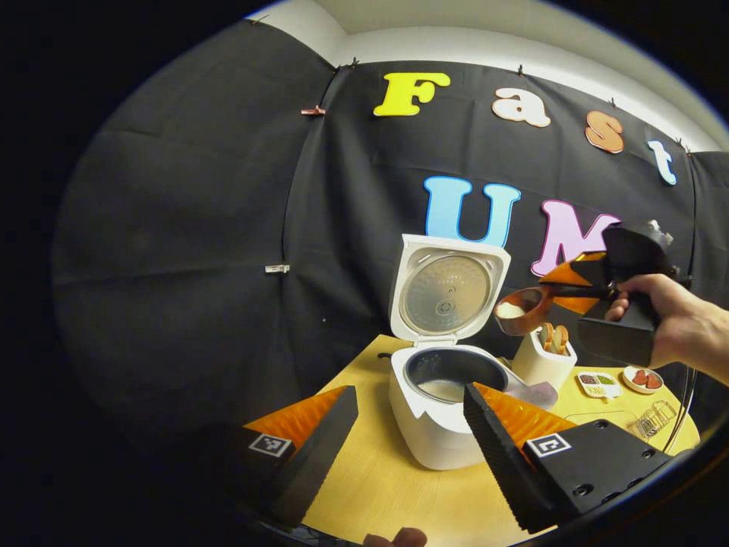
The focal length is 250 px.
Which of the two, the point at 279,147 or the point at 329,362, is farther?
the point at 329,362

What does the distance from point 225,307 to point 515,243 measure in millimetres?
974

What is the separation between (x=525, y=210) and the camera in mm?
645

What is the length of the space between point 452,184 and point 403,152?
0.734ft

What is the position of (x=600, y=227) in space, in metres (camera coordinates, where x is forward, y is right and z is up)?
(0.524, 0.802, 0.196)

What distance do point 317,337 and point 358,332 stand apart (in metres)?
0.182

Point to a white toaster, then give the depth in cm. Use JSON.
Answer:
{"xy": [542, 361], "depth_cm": 41.1}

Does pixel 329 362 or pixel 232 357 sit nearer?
pixel 232 357

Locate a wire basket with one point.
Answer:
(651,422)

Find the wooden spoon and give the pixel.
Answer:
(519, 310)

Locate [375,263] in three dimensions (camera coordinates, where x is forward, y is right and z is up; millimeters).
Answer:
(843, 38, 41)

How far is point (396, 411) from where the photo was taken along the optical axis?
385 millimetres

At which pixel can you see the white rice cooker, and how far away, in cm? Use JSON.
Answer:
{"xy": [436, 425], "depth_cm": 23.7}

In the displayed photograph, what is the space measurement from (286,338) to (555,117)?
147.4 cm

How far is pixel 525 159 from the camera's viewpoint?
60.4cm

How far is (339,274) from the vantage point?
90.5 centimetres

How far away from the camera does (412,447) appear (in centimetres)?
29.9

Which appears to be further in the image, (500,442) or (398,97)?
(398,97)

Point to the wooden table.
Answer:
[375, 486]

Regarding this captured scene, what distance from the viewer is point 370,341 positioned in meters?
0.946

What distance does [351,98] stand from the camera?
0.770 m

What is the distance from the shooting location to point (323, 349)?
982 millimetres
